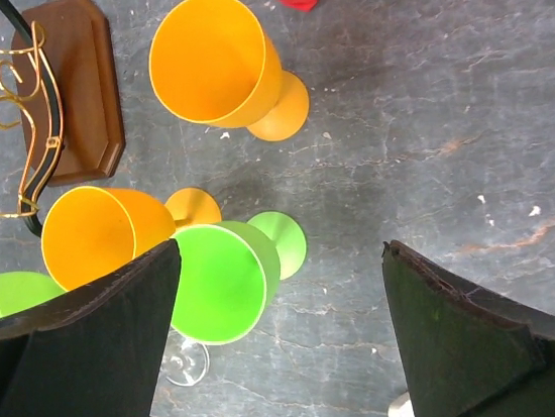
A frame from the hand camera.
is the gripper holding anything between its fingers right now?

no, nothing gripped

ok so pixel (393,49) and pixel (122,412), which one is further away from the camera in this shot

pixel (393,49)

What's the distance from my viewpoint to the green goblet at pixel (219,284)?

32.2 cm

Where along the depth axis is pixel (126,251), counting from the camera?

34.9 cm

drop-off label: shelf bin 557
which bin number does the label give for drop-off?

bin 557

So how far away from us is pixel (339,165) in this picture?

40.2 cm

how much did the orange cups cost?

Can't tell the price from a photo.

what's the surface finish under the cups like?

dark grey, stone-like, with pale flecks and scuffs

